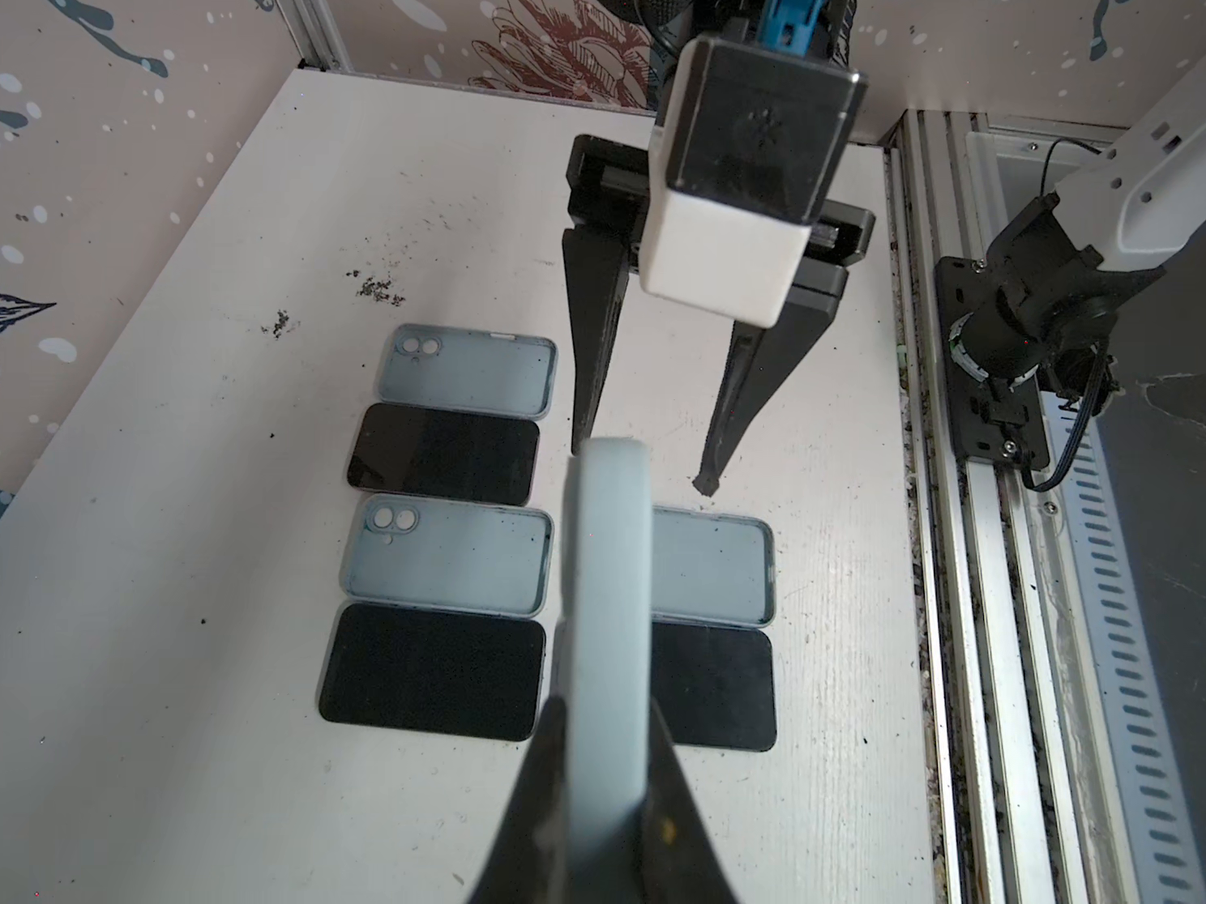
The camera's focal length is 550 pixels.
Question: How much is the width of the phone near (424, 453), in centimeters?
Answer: About 6.7 centimeters.

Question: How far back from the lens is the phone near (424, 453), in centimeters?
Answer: About 44.6 centimeters.

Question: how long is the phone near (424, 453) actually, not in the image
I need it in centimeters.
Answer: About 14.7 centimeters.

